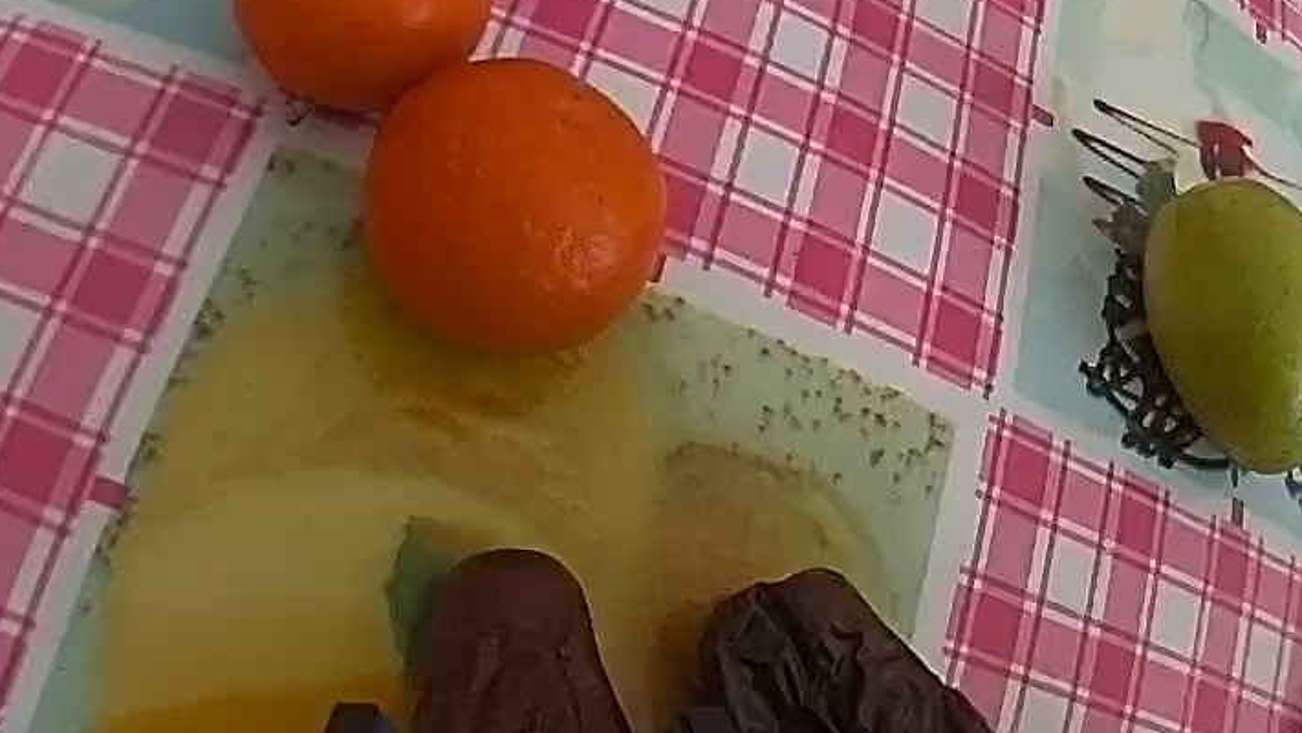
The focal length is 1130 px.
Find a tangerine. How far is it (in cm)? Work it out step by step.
Pixel: (506, 198)
Endpoints: (361, 206), (663, 206)
Size in the image = 663 - 361 = 302 px
Physical size ≈ 3.8 cm
Distance = focal length * physical size / size in the image = 1130 * 3.8 / 302 = 14.2 cm
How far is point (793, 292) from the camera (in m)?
0.170
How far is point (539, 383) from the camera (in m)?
0.157
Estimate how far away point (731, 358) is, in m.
0.165
